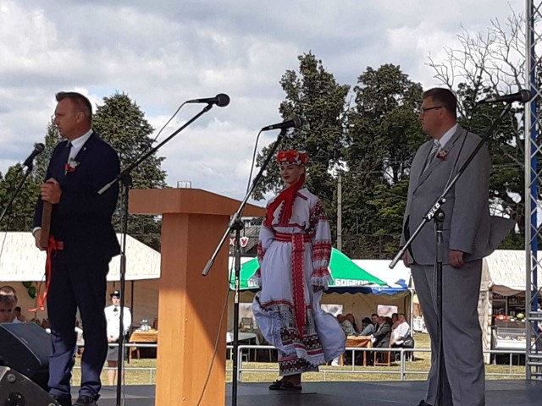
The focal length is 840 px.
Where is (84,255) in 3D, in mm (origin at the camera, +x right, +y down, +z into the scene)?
(-921, 261, 4168)

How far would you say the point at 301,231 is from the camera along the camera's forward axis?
587 cm

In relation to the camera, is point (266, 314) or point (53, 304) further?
point (266, 314)

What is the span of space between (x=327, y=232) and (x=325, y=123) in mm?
39514

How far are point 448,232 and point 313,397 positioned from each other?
174cm

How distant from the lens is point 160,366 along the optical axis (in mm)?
4297

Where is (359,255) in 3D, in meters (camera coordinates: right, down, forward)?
(4.00, 2.35, 38.16)

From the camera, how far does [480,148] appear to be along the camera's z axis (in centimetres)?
420

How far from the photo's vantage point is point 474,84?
29.2 meters

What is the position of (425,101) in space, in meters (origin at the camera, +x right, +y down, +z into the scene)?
(0.83, -0.54, 4.53)

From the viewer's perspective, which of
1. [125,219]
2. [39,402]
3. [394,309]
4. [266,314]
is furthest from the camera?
[394,309]

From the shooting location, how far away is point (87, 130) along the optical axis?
4.33 meters

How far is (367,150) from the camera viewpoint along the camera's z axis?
44.7m

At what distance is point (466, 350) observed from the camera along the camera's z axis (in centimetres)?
431

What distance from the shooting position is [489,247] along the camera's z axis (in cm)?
440

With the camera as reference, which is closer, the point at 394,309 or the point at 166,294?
the point at 166,294

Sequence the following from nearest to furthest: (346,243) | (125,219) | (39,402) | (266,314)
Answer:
1. (39,402)
2. (125,219)
3. (266,314)
4. (346,243)

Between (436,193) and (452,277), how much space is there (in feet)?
1.49

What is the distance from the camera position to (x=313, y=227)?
5.87 meters

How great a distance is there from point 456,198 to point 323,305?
17044mm

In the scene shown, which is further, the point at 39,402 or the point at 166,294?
the point at 166,294

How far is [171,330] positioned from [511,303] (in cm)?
2666

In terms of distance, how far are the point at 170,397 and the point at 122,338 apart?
43cm
